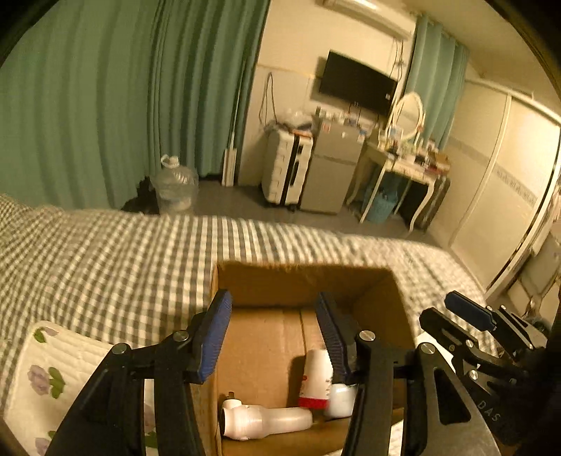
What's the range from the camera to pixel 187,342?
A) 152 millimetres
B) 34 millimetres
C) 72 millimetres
C) 72 millimetres
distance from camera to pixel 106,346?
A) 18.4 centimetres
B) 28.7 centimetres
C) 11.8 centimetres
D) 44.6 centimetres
A) 18.4 centimetres
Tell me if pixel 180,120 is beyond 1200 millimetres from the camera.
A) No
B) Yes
B) Yes
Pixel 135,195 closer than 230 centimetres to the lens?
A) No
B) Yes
B) Yes
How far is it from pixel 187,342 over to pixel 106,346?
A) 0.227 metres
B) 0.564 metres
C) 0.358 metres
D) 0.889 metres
A) 0.227 metres
